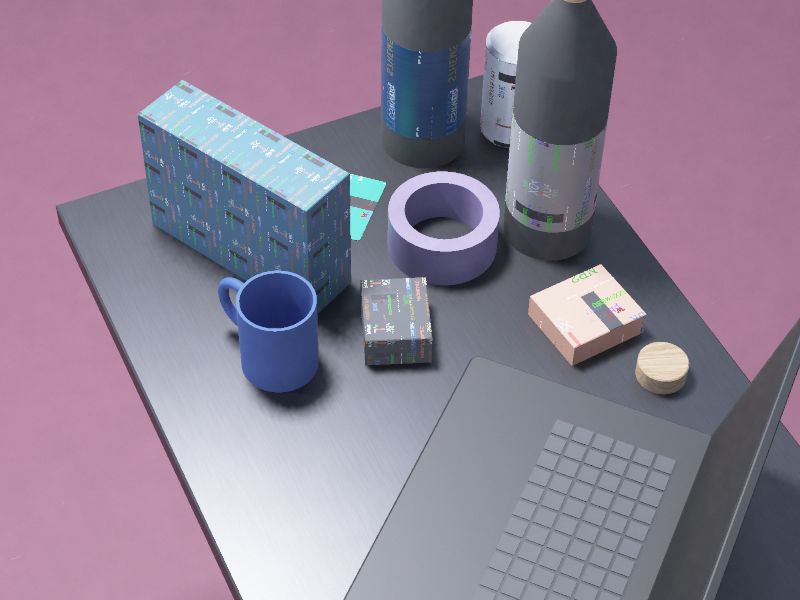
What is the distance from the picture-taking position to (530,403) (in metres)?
1.530

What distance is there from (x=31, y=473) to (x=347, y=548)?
109.3cm

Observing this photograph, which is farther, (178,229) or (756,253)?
(756,253)

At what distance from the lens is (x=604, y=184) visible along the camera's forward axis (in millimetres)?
2822

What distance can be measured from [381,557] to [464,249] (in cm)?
33.0

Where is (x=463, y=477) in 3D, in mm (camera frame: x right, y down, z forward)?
(55, 154, 1475)

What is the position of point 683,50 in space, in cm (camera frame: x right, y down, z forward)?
(50.9, -44.8, 305.0)

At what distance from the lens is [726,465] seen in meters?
1.345

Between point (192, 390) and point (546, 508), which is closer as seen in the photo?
point (546, 508)

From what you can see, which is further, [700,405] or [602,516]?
[700,405]

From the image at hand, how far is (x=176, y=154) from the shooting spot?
1.577 m

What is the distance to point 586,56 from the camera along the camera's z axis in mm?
1482

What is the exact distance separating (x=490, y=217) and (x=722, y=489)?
428 mm

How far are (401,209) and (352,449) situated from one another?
0.259m

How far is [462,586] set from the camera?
1403mm

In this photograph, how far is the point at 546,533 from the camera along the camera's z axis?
1.437 metres

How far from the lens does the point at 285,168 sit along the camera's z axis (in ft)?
5.022

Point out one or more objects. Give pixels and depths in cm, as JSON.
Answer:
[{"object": "mug", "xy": [279, 348], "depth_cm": 150.3}]
